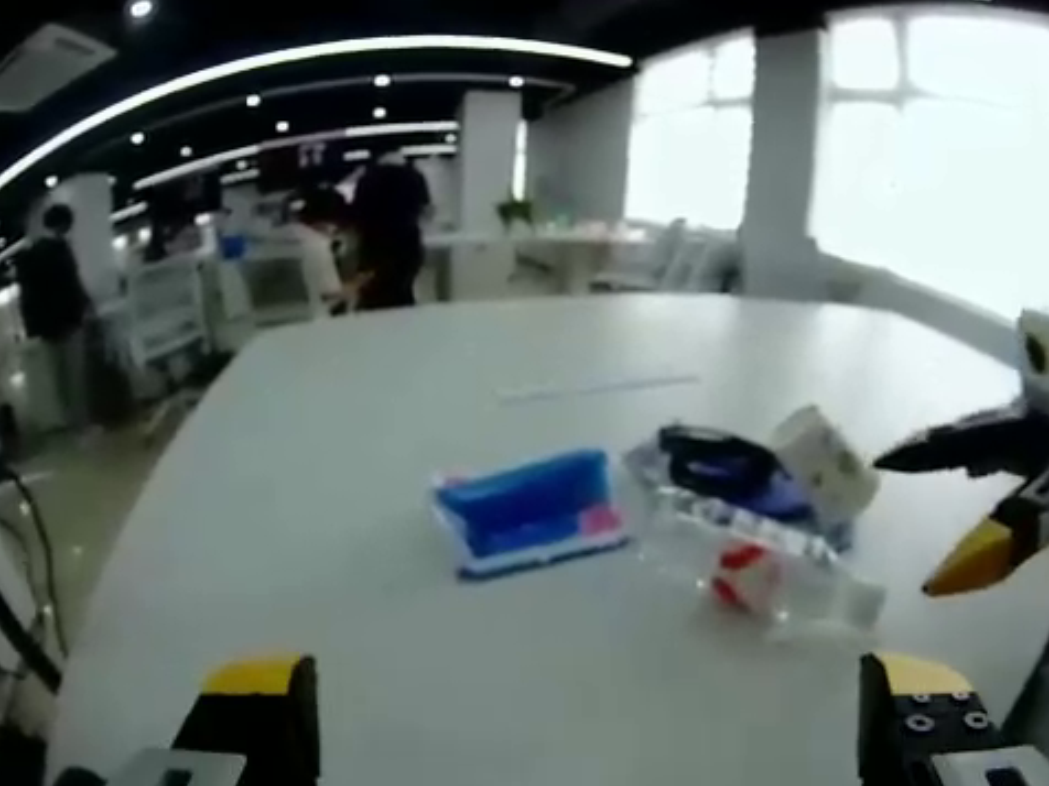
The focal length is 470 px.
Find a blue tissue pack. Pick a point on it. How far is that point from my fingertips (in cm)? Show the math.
Where the fingertips would meet: at (573, 642), depth ≈ 12.4 cm
Blue tissue pack: at (536, 514), depth ≈ 34.1 cm
Ahead = object depth − fingertip depth = 34.1 − 12.4 = 21.7 cm
Right of the fingertips ≈ -3.2 cm
Down from the fingertips ≈ -1.3 cm
Distance = √(ahead² + right² + down²) = √(21.7² + (-3.2)² + (-1.3)²) = 22.0 cm
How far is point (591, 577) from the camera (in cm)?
30.9
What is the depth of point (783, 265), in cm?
150.7
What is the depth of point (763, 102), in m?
2.341
